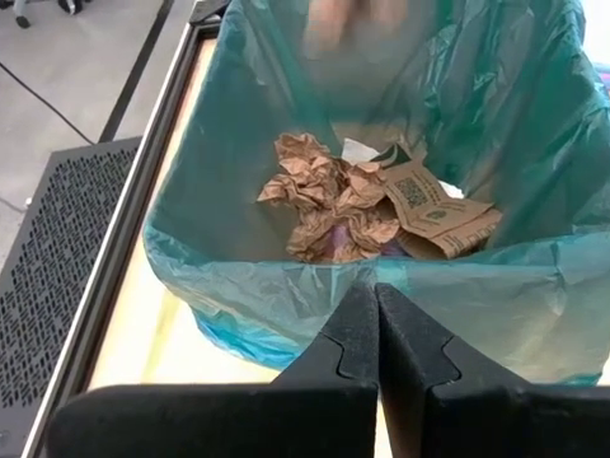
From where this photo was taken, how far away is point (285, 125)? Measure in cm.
31.2

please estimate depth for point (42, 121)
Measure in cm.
204.5

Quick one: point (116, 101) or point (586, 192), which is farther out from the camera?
point (116, 101)

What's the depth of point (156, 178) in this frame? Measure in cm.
53.3

